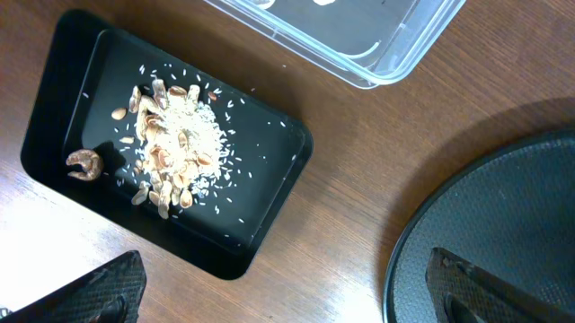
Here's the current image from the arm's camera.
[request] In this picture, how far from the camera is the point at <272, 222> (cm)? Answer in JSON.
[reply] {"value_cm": 32.0}
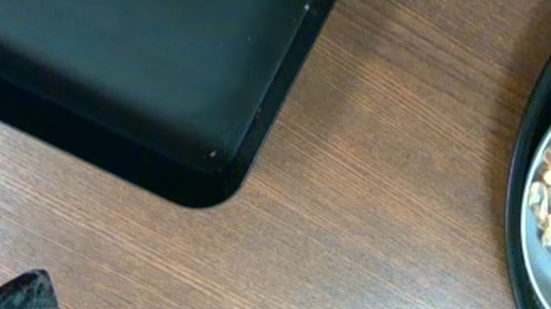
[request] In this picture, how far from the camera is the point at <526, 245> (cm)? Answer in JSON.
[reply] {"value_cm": 30.9}
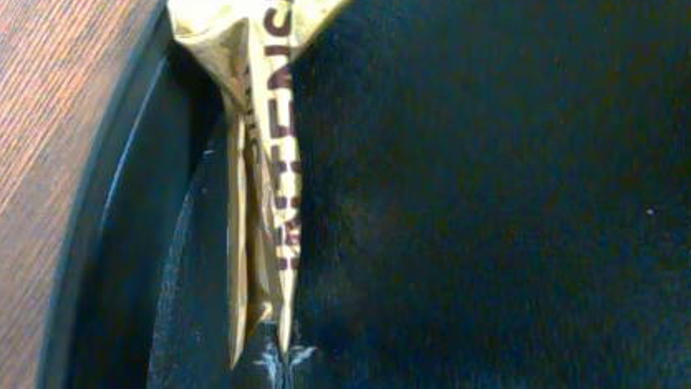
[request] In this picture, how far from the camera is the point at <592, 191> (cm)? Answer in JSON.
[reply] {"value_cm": 10.7}
